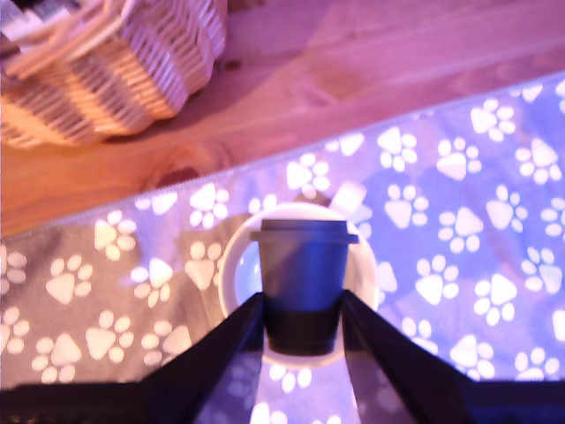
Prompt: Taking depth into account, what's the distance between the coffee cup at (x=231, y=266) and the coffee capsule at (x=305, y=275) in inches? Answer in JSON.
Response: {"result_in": 3.8}

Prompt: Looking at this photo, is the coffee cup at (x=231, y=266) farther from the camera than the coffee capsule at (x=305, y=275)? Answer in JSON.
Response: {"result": true}

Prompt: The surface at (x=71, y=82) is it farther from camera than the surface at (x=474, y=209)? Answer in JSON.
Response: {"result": false}

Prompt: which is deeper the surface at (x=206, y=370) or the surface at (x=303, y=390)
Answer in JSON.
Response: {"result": "surface at (x=303, y=390)"}

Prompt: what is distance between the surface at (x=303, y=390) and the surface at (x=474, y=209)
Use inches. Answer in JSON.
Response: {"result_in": 6.8}

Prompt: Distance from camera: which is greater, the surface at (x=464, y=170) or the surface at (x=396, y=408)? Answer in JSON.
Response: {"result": "surface at (x=464, y=170)"}

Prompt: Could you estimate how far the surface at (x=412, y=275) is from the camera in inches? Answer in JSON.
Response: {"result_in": 10.9}

